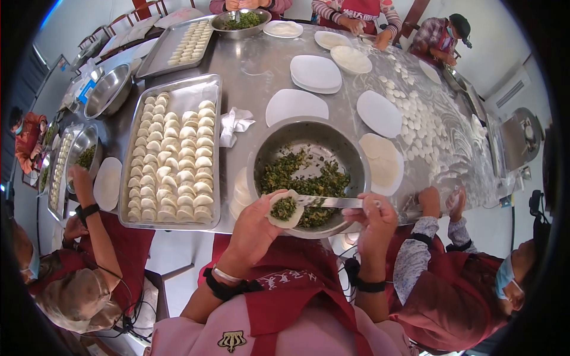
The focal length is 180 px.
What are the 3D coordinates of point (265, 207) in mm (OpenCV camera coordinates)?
(-24, 60, 291)

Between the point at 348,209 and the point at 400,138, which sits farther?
the point at 400,138

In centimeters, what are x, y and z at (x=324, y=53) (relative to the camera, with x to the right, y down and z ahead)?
(19.7, -52.8, 67.8)

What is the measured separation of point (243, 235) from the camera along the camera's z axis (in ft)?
0.865

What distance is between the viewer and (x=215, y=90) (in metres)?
0.543

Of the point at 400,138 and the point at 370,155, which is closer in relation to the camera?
the point at 370,155

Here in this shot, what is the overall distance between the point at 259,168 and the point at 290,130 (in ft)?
0.418

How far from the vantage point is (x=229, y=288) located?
10.22 inches

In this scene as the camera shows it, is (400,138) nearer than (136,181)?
No

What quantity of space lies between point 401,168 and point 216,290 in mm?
594

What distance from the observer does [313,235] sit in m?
0.361

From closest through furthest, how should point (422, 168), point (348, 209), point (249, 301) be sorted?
1. point (249, 301)
2. point (348, 209)
3. point (422, 168)

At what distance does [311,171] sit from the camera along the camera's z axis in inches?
19.29

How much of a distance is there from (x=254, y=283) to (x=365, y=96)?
2.206 feet

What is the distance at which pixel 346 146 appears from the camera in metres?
0.457

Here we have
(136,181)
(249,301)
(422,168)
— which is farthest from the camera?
(422,168)

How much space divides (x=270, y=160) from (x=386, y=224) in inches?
12.48

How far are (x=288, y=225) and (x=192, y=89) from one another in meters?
0.564

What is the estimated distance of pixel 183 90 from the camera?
0.552 m

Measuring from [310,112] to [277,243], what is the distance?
15.42 inches

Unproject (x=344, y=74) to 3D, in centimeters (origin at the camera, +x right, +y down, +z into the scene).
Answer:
(26.0, -38.6, 62.7)

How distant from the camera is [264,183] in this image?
42.6 cm

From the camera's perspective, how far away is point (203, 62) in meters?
0.633
